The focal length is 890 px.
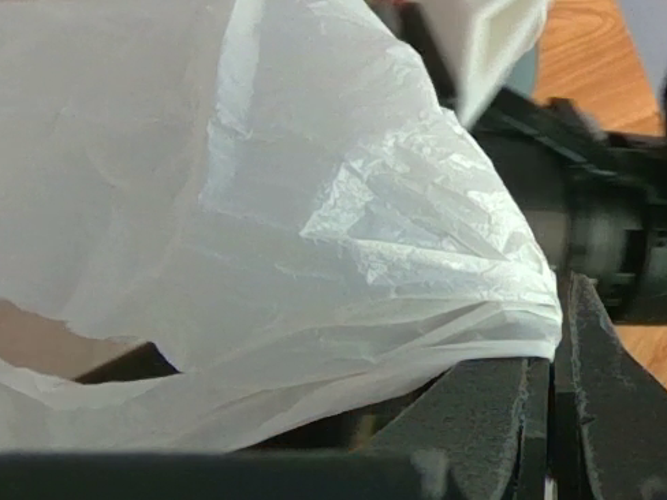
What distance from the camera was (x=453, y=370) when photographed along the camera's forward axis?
0.338ft

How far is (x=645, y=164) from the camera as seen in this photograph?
0.22 meters

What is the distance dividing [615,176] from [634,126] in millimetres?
628

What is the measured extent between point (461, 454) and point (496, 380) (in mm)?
20

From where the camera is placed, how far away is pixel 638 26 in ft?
2.91

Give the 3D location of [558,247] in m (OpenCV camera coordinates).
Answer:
(0.056, 0.000, 0.219)

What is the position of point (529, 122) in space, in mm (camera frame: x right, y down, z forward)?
(50, -33, 226)

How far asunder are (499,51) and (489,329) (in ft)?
0.33

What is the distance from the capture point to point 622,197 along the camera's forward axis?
22.4 cm

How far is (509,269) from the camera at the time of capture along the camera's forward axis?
124mm

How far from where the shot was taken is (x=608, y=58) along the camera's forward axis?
0.81m

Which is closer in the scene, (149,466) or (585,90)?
(149,466)

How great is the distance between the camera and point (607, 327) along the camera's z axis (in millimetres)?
116

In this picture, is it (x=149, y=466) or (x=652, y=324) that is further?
(x=652, y=324)

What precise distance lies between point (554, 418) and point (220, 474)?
0.203ft

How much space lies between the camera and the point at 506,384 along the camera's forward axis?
0.10 metres

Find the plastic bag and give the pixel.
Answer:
(41, 73)

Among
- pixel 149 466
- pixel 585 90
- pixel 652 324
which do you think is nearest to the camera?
pixel 149 466
